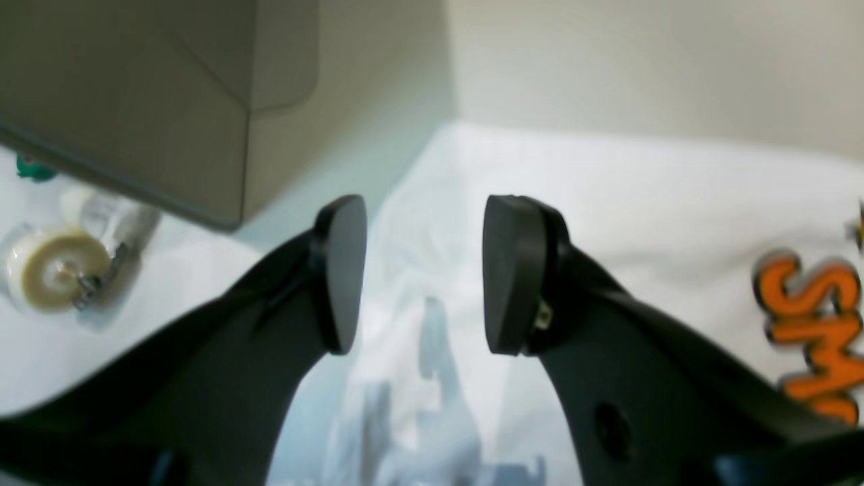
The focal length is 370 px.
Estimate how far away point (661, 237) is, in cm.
24.1
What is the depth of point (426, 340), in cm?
24.1
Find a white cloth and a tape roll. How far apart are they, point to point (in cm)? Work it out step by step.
White cloth: at (679, 208), depth ≈ 24.5 cm
Tape roll: at (55, 255), depth ≈ 24.4 cm
Difference across the image ≈ 42.2 cm
Depth difference = 24.5 - 24.4 = 0.1 cm
Straight-line distance = √(difference across the image² + depth difference²) = √(42.2² + 0.1²) = 42.2 cm
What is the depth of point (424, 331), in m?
0.24
